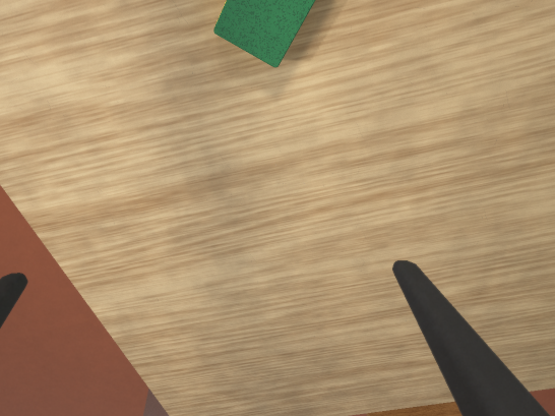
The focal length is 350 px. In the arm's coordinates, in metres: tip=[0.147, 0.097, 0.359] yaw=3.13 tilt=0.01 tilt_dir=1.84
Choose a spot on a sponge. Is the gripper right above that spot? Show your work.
Sponge: pixel (272, 1)
Spot straight below the gripper: (228, 55)
Error right in the image ≈ 0.038 m
Error up in the image ≈ 0.046 m
Image right, in the arm's axes = (cos(yaw), sin(yaw)) = (cos(3.13), sin(3.13)) = (-1.000, 0.012)
Image up, in the arm's axes = (-sin(yaw), cos(yaw)) = (-0.012, -1.000)
Move = error right × image right + error up × image up = 0.038 × (-1.000, 0.012) + 0.046 × (-0.012, -1.000) = (-0.039, -0.046) m
New position = tip + move = (0.147, 0.097) + (-0.039, -0.046) = (0.108, 0.051) m
Distance to move = √((-0.039)² + (-0.046)²) = 0.060 m
Lined up (within 0.02 m)? 0.060 ≥ 0.02, so no
